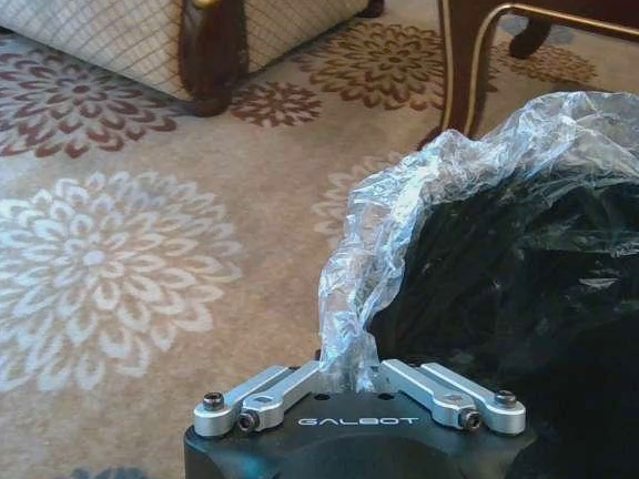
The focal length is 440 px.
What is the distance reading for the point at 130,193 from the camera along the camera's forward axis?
793mm

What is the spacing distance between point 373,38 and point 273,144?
0.666m

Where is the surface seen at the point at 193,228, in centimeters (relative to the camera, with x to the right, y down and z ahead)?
(-21.2, -1.7, 74.1)

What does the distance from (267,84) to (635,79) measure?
105.3 centimetres

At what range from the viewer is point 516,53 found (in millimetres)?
1328

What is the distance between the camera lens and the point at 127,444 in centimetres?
48.8

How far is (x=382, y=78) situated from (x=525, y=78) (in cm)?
41.3

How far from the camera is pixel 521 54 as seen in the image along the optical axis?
1.323 m

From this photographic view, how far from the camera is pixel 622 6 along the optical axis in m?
0.586

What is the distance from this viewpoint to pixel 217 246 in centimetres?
71.5

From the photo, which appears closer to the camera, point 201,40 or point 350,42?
point 201,40

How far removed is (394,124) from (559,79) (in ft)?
1.916

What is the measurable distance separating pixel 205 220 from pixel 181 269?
115 mm

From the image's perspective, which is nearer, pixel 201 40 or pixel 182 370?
pixel 182 370

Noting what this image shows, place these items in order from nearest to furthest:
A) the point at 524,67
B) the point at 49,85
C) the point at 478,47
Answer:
the point at 478,47, the point at 49,85, the point at 524,67

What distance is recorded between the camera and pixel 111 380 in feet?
1.774

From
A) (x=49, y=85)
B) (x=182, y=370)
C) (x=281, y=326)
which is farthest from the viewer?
(x=49, y=85)

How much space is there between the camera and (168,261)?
0.685 meters

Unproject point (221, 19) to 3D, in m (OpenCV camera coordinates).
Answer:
(-0.193, -0.432, 0.872)

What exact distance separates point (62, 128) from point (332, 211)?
610mm

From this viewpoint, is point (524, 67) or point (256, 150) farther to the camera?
point (524, 67)

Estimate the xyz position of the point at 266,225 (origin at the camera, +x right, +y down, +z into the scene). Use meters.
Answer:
(-0.090, -0.023, 0.755)

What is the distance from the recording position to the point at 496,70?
1256mm
